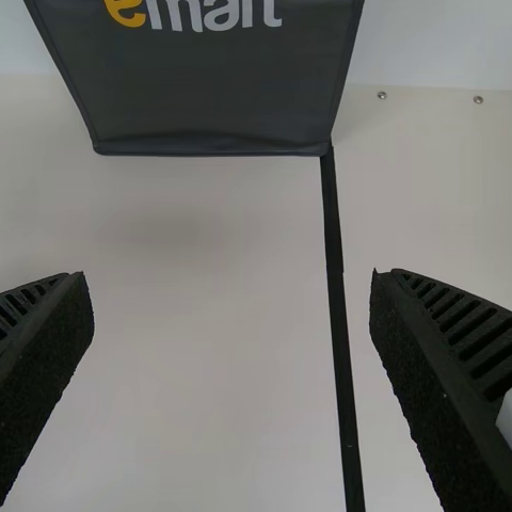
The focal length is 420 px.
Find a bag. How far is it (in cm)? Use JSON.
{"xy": [169, 77], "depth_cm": 41.4}
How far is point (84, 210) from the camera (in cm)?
49.1
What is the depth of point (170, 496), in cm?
37.3
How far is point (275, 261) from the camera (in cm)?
47.4
